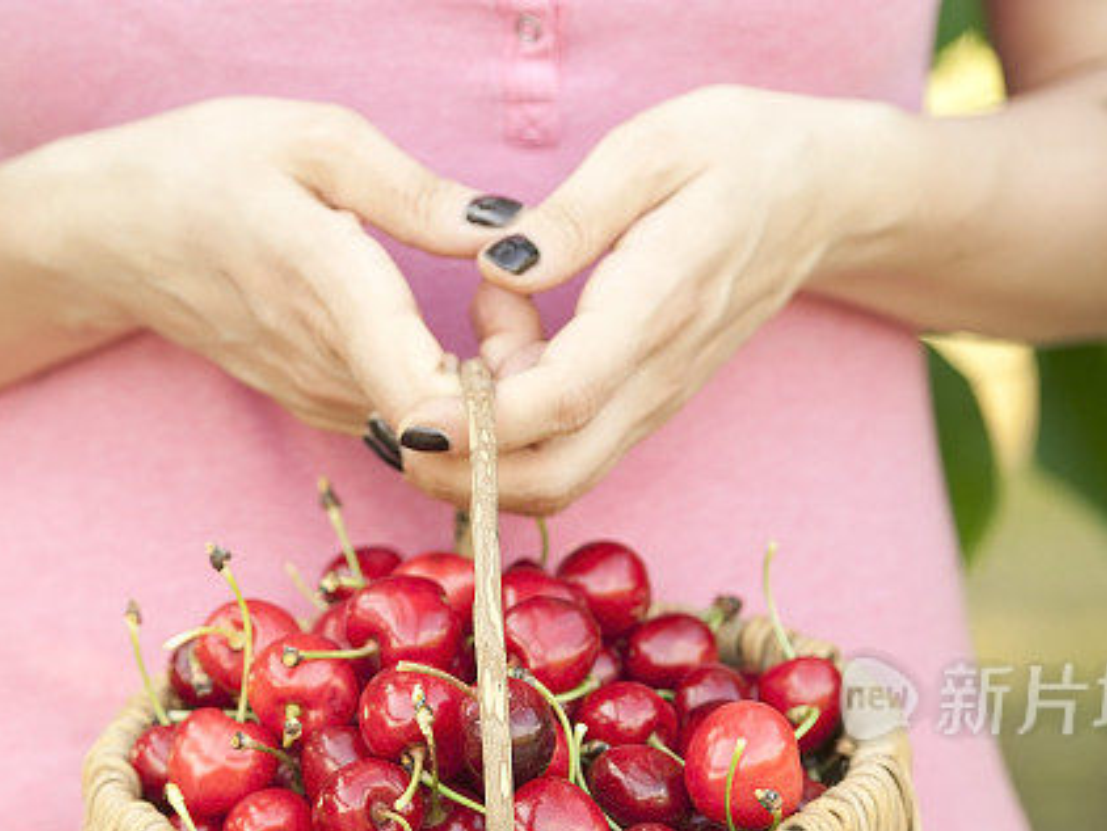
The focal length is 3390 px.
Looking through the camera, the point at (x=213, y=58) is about 1.07 meters away.
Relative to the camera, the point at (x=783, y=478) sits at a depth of 1.09 meters.
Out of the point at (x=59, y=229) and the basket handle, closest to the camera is the basket handle.
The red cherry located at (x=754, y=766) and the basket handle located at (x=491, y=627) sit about 0.09 meters from each other.
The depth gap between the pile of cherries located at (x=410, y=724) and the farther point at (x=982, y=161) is 0.16 meters.
